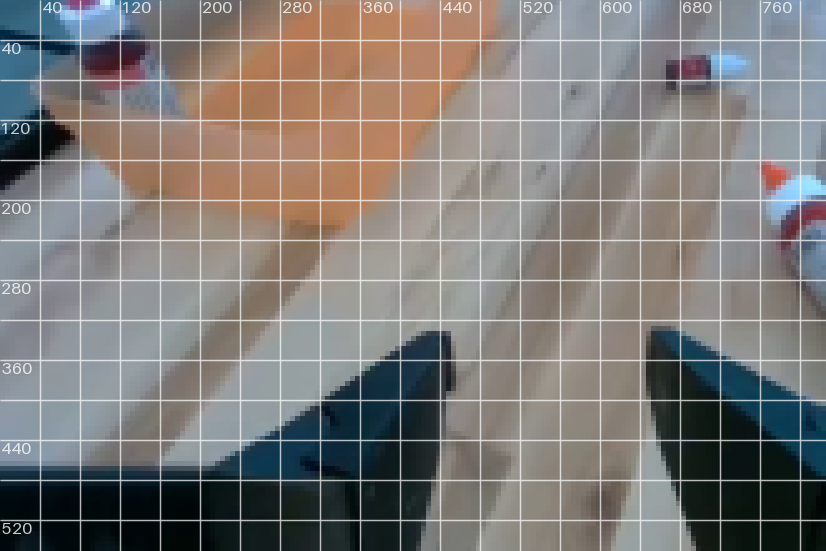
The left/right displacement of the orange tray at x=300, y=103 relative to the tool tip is 14 cm left.
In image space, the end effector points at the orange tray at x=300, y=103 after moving up.
